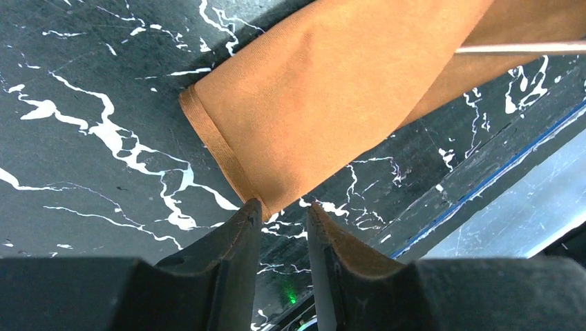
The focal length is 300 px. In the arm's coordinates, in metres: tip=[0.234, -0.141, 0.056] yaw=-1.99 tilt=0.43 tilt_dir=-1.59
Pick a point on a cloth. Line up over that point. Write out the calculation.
Cloth: pixel (302, 103)
Where the gripper would land: (269, 179)
Error right in the picture ≈ 0.019 m
Error up in the picture ≈ 0.040 m
Picture right, in the arm's axes = (cos(yaw), sin(yaw)) = (cos(-1.99), sin(-1.99)) = (-0.407, -0.913)
Picture up, in the arm's axes = (-sin(yaw), cos(yaw)) = (0.913, -0.407)
Move = error right * picture right + error up * picture up = 0.019 * (-0.407, -0.913) + 0.040 * (0.913, -0.407) = (0.029, -0.034) m
Goal = tip + move = (0.234, -0.141) + (0.029, -0.034) = (0.263, -0.175) m
Distance to move = sqrt(0.029^2 + (-0.034)^2) = 0.045 m
Lined up before moving (within 0.02 m)? 0.045 >= 0.02, so no
